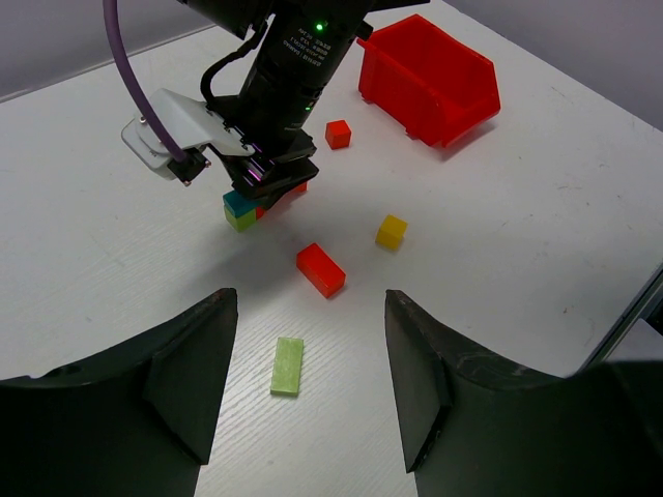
(1) If you stood facing the lens, would the yellow cube at pixel (391, 231) be on your right compared to the lime green bar at pixel (287, 366)?
Solution: no
(2) Which side of the lime green bar at pixel (287, 366) would I tap, left or right as seen in the image, to move it farther from the yellow cube at pixel (391, 231)?
Solution: right
